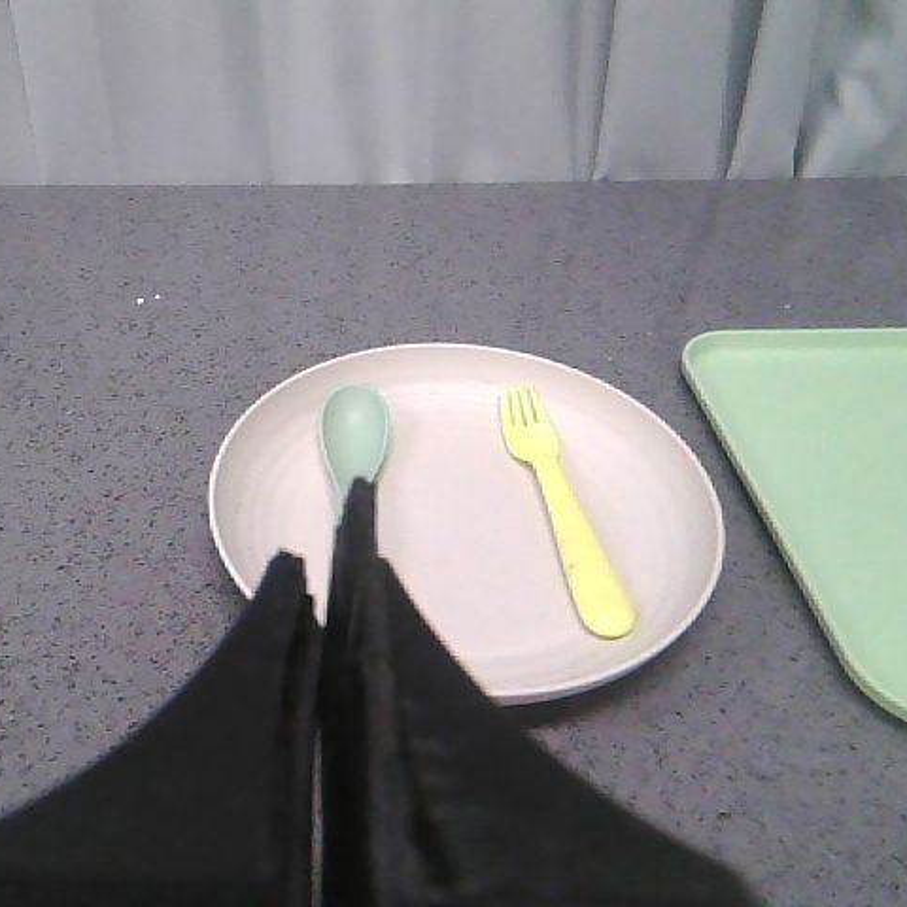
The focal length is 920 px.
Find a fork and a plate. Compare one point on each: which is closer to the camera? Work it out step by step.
Fork: pixel (605, 605), depth ≈ 37.9 cm
Plate: pixel (465, 537), depth ≈ 42.6 cm
Depths: 37.9 < 42.6
Closer: fork
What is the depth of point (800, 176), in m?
0.755
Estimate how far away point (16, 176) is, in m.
0.738
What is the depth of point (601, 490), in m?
0.443
